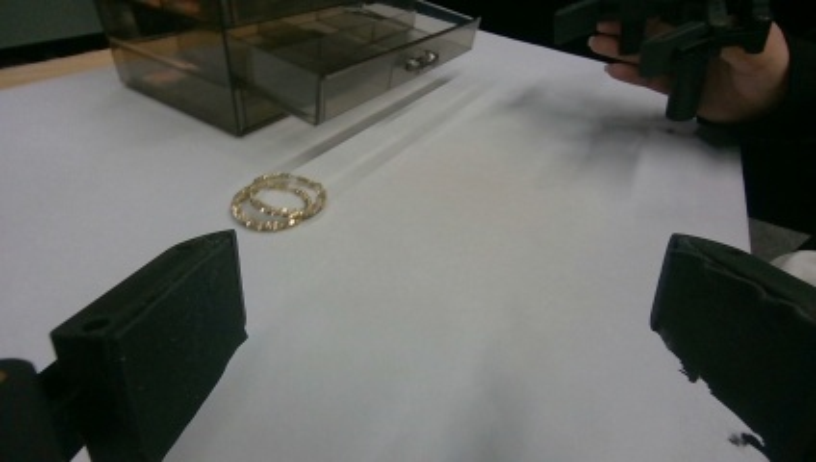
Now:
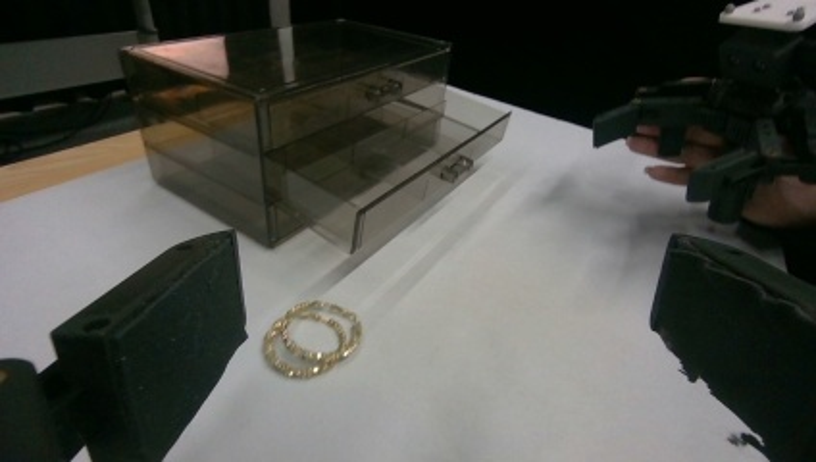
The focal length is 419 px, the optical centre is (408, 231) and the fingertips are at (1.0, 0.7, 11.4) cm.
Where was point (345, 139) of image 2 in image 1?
[311, 33]
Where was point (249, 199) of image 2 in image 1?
[213, 83]
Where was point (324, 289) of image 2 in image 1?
[292, 168]
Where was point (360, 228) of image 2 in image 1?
[322, 94]
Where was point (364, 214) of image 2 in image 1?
[324, 79]
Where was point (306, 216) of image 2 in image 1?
[276, 104]
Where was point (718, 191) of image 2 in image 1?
[669, 63]
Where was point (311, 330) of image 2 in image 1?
[278, 197]
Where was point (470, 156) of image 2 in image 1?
[436, 51]
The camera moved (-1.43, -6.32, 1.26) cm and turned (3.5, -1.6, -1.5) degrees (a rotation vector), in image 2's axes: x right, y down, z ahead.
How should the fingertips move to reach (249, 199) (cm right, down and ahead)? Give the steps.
Match in image 1: (213, 83)
Lens distortion: small
With the camera's turn undone = (213, 83) rotated by (-3.5, 1.6, 1.5) degrees = (234, 108)
Parallax in y = 108 - 199 = -91 px
Pixels from centre = 108 - 231 = -123 px
Depth = (focal length * move down - pixels from centre * move ahead) / parallax = (419 * (-6.32) - (-123) * 1.26) / (-91) = (-2648.08 - (-154.98)) / (-91) = -2493.1 / (-91) = 27.4 cm
Right of the camera = (x - centre x) * depth / focal length = (249 - 408) * 27.4 / 419 = -10.4 cm
Down from the camera = (y - centre y) * depth / focal length = (199 - 231) * 27.4 / 419 = -2.1 cm
From the fingertips = (right, down, depth) - fingertips = (-10.4, -2.1, 27.4) - (1.0, 0.7, 11.4) = (-11.4, -2.8, 16.0) cm
Between the fingers? no
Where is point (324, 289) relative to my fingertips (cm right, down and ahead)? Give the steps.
Match in image 1: (292, 168)
Lens distortion: small
With the camera's turn undone = (292, 168) rotated by (-3.5, 1.6, 1.5) degrees = (307, 192)
Parallax in y = 192 - 289 = -97 px
Pixels from centre = 192 - 231 = -39 px
Depth = (focal length * move down - pixels from centre * move ahead) / parallax = (419 * (-6.32) - (-39) * 1.26) / (-97) = (-2648.08 - (-49.14)) / (-97) = -2598.94 / (-97) = 26.8 cm
Right of the camera = (x - centre x) * depth / focal length = (324 - 408) * 26.8 / 419 = -5.4 cm
Down from the camera = (y - centre y) * depth / focal length = (289 - 231) * 26.8 / 419 = 3.7 cm
From the fingertips = (right, down, depth) - fingertips = (-5.4, 3.7, 26.8) - (1.0, 0.7, 11.4) = (-6.4, 3.0, 15.4) cm
Between the fingers? no
